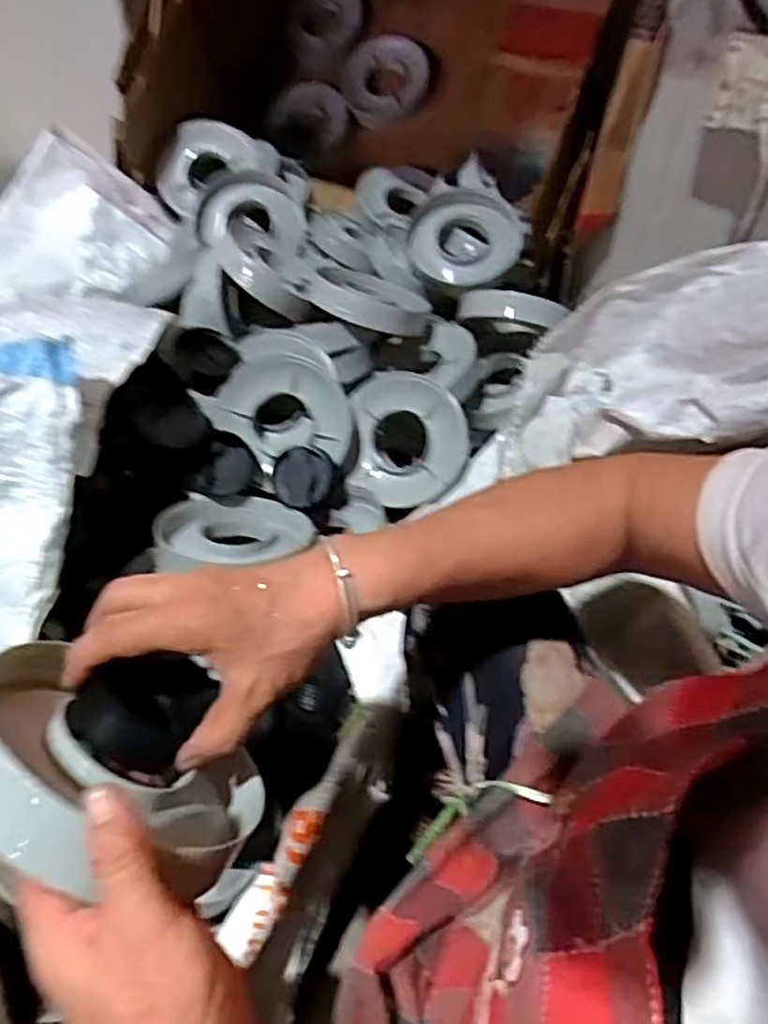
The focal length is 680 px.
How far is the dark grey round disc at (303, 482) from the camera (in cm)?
76.0
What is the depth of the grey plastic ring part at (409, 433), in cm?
80.5
